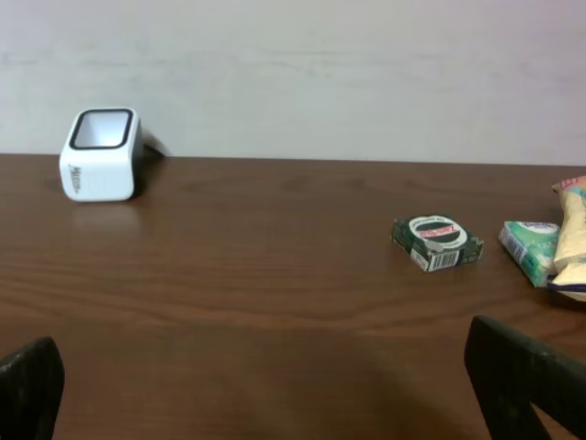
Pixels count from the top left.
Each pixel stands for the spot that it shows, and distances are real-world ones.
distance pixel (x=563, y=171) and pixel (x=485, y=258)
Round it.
around 12 inches
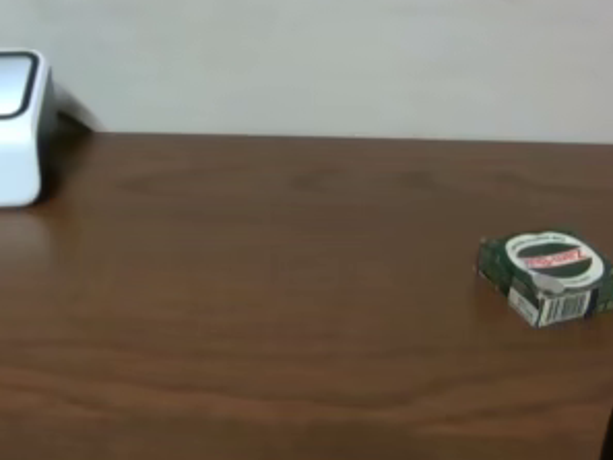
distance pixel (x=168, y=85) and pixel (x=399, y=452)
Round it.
around 15 inches
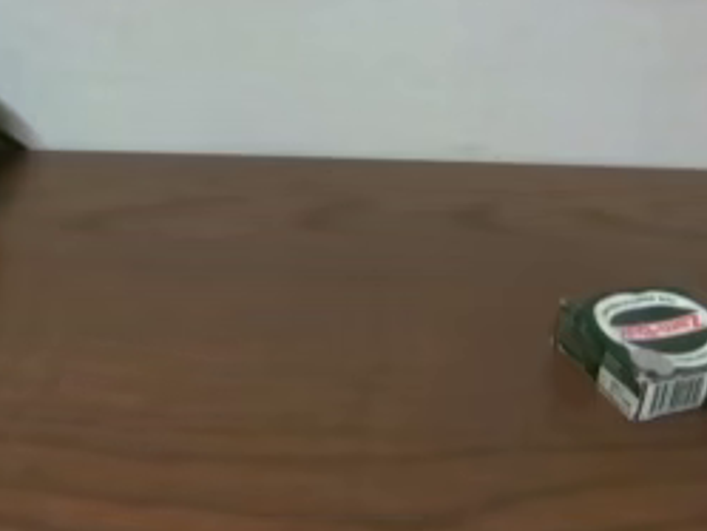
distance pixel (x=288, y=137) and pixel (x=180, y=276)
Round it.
around 6 inches
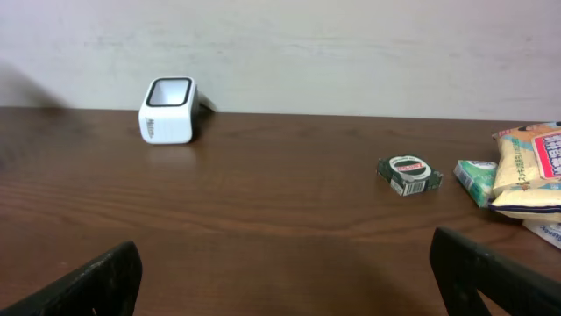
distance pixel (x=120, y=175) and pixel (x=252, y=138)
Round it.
around 9 inches
